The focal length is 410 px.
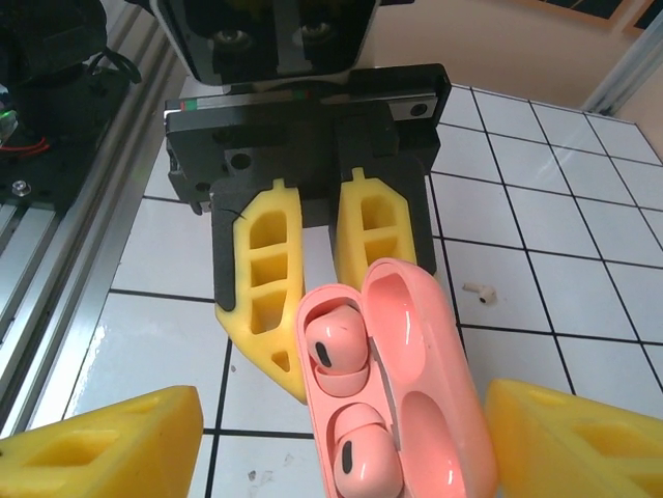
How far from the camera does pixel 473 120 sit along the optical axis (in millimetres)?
574

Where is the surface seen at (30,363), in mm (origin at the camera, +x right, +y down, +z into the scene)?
(-209, 77, 281)

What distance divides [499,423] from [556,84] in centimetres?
78.4

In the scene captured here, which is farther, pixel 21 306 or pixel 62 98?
pixel 62 98

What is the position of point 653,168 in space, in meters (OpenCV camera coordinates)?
(0.482, -0.127, 0.607)

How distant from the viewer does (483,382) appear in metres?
0.35

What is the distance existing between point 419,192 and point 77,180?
0.35 metres

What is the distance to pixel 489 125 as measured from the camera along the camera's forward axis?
1.890 ft

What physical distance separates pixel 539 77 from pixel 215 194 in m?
0.74

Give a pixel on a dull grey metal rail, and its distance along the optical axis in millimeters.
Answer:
(62, 259), 329 millimeters

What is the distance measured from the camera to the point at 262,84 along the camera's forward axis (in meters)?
0.13

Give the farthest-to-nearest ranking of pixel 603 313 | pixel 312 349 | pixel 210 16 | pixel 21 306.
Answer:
pixel 603 313 > pixel 21 306 > pixel 312 349 > pixel 210 16

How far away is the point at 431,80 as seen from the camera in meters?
0.14

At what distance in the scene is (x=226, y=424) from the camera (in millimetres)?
284

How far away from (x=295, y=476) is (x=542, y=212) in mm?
406

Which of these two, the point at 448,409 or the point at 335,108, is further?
the point at 335,108

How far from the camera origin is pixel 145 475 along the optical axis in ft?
0.23

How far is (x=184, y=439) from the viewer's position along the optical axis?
0.09 m
